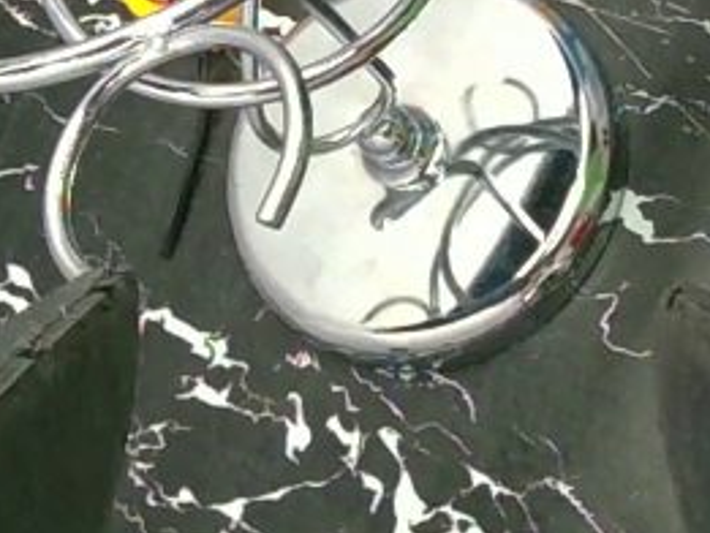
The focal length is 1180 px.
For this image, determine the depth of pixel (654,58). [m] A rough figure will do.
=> 0.40 m.
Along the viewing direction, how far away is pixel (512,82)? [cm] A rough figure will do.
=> It's about 40 cm away.
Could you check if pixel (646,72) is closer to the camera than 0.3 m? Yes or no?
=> no
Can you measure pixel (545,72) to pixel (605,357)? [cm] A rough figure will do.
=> About 10 cm, straight-line.
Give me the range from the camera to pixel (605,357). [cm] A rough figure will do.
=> The camera is 38 cm from pixel (605,357).
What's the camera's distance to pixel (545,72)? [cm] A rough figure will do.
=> Approximately 40 cm.
